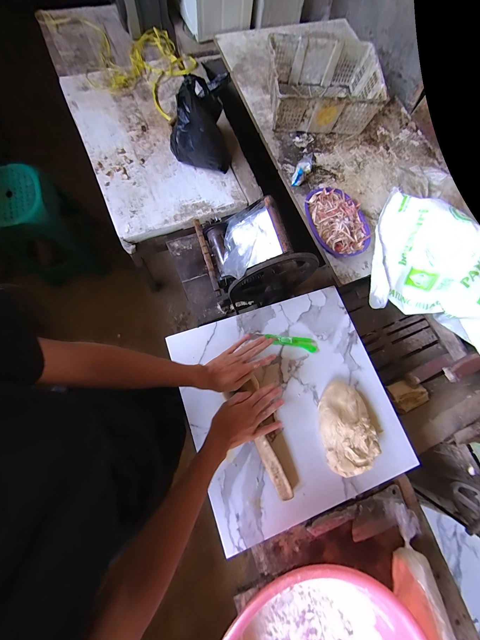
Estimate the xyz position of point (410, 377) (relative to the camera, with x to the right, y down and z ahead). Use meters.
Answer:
(0.700, 0.239, 1.018)

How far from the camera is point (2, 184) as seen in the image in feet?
3.25

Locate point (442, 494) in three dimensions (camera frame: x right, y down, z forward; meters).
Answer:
(0.766, 0.662, 0.934)

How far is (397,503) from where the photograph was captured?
0.58 m

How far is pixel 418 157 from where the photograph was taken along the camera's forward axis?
117.2 cm

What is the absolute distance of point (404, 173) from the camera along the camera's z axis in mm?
1132

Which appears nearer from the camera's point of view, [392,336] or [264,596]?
[264,596]

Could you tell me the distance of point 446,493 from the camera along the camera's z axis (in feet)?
3.04

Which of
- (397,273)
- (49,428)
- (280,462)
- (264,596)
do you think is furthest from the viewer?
(397,273)

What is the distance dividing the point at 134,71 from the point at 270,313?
1.39m

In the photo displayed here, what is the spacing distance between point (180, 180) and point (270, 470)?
1097 mm

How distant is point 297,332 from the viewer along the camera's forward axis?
26.32 inches

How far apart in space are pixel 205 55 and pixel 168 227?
1.00 metres

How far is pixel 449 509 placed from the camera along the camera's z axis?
912 mm

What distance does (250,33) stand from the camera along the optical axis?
128.5 centimetres

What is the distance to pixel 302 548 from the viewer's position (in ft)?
1.79

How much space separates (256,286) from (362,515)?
0.61 meters

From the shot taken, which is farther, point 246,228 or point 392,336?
point 392,336

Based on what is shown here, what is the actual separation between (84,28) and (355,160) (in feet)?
4.79

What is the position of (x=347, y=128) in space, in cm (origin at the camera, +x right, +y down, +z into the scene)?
(49.5, -88.4, 114.8)

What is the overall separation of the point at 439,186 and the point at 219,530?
1.47m

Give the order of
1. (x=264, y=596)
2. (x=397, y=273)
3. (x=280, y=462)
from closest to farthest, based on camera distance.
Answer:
(x=264, y=596), (x=280, y=462), (x=397, y=273)

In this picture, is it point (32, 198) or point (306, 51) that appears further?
point (306, 51)
